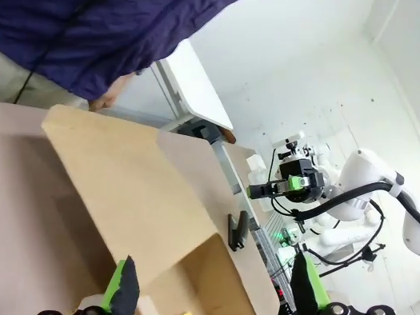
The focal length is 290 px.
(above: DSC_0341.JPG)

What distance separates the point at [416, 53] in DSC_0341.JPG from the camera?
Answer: 211.5 cm
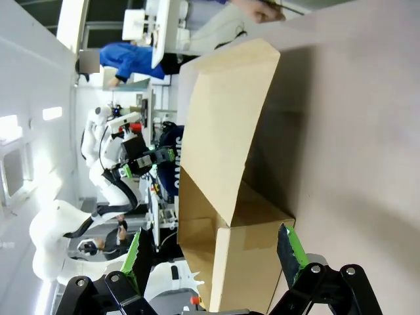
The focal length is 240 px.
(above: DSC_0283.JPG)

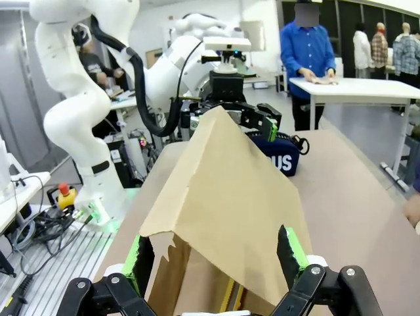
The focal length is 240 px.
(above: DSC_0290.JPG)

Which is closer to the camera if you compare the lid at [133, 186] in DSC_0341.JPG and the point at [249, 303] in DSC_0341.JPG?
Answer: the lid at [133, 186] in DSC_0341.JPG
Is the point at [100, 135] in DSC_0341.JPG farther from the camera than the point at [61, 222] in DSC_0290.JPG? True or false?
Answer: false
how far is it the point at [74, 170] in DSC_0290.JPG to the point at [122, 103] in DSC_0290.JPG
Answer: 139.8 cm
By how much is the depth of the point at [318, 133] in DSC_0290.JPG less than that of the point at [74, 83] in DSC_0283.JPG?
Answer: 406.2 cm
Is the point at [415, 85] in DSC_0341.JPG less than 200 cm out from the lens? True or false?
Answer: false
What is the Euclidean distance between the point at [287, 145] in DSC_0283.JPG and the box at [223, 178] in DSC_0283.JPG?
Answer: 9.1 cm
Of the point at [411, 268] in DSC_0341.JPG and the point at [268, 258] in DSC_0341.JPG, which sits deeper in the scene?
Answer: the point at [411, 268] in DSC_0341.JPG
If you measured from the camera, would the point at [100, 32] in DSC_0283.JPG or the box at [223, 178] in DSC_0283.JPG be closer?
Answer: the box at [223, 178] in DSC_0283.JPG
